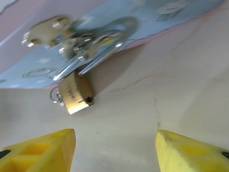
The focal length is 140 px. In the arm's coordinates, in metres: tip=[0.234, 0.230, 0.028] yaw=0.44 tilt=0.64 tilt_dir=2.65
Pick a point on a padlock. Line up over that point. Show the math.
Padlock: at (75, 94)
Spot straight below the gripper: (125, 129)
Offset right in the picture: about -0.033 m
Offset up in the picture: about 0.028 m
Picture right, in the arm's axes = (cos(yaw), sin(yaw)) = (cos(0.44), sin(0.44)) = (0.905, 0.426)
Picture up, in the arm's axes = (-sin(yaw), cos(yaw)) = (-0.426, 0.905)
Move = offset right * picture right + offset up * picture up = -0.033 * (0.905, 0.426) + 0.028 * (-0.426, 0.905) = (-0.042, 0.011) m
New position = tip + move = (0.234, 0.230) + (-0.042, 0.011) = (0.192, 0.241) m
Length of the move = sqrt((-0.042)^2 + 0.011^2) = 0.043 m
Lined up to begin with (within 0.02 m)? 0.043 >= 0.02, so no
